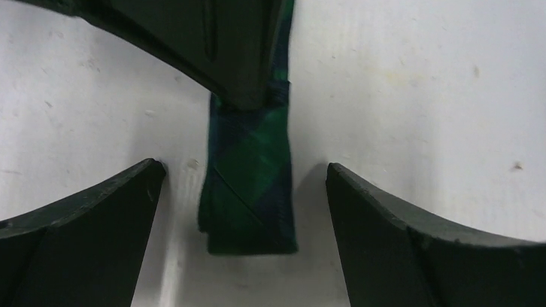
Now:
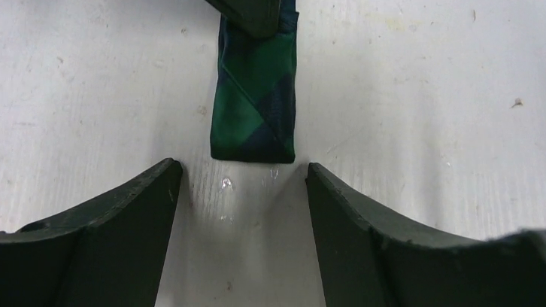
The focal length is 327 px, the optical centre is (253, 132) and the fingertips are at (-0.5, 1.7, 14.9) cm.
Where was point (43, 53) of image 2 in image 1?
[31, 97]
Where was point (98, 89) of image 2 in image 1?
[88, 137]
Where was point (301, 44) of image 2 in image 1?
[297, 99]
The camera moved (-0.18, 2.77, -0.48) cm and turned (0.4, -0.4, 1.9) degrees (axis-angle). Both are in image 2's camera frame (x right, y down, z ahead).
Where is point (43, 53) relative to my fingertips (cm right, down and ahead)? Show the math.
Match in image 1: (31, 97)
Lens distortion: small
With the camera's turn undone = (31, 97) rotated by (-0.4, 0.4, -1.9) degrees = (33, 107)
Parallax in y = 107 - 53 = 54 px
Pixels from centre = 107 - 132 = -25 px
Depth = (focal length × move down - pixels from centre × move ahead) / parallax = (327 × 2.77 - (-25) × (-0.48)) / 54 = (905.79 - 12) / 54 = 893.79 / 54 = 16.6 cm
Right of the camera = (x - centre x) × depth / focal length = (43 - 253) × 16.6 / 327 = -10.7 cm
Down from the camera = (y - centre y) × depth / focal length = (53 - 132) × 16.6 / 327 = -4.0 cm
From the fingertips = (right, down, depth) - fingertips = (-10.7, -4.0, 16.6) - (-0.5, 1.7, 14.9) = (-10.2, -5.7, 1.7) cm
Between the fingers? no
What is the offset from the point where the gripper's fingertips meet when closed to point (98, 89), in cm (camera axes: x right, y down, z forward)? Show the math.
Match in image 1: (88, 137)
Lens distortion: small
With the camera's turn undone = (88, 137) rotated by (-0.4, 0.4, -1.9) degrees = (91, 145)
Parallax in y = 145 - 89 = 56 px
Pixels from centre = 145 - 132 = 13 px
Depth = (focal length × move down - pixels from centre × move ahead) / parallax = (327 × 2.77 - 13 × (-0.48)) / 56 = (905.79 - (-6.24)) / 56 = 912.03 / 56 = 16.3 cm
Right of the camera = (x - centre x) × depth / focal length = (98 - 253) × 16.3 / 327 = -7.7 cm
Down from the camera = (y - centre y) × depth / focal length = (89 - 132) × 16.3 / 327 = -2.1 cm
From the fingertips = (right, down, depth) - fingertips = (-7.7, -2.1, 16.3) - (-0.5, 1.7, 14.9) = (-7.2, -3.8, 1.4) cm
Between the fingers? no
